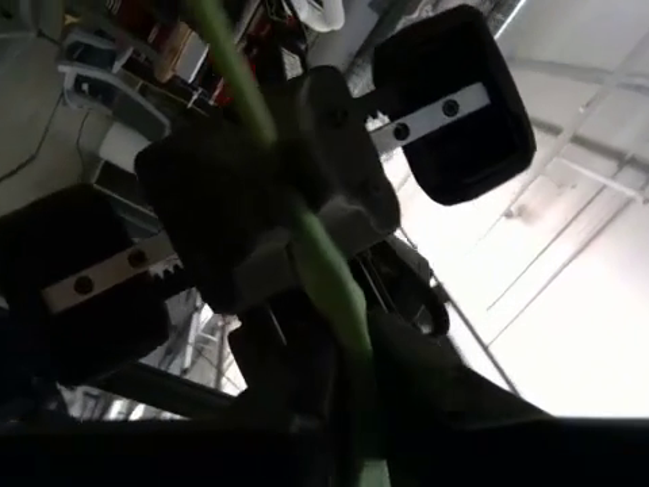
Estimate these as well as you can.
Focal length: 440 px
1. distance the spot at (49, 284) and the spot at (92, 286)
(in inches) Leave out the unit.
0.5
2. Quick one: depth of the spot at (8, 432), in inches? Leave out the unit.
1.4
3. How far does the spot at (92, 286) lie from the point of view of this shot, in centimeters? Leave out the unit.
14.7
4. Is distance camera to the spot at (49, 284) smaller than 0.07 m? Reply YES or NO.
NO
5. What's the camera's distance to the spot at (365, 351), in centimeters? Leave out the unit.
9.2
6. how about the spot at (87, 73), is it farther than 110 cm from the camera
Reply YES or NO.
YES
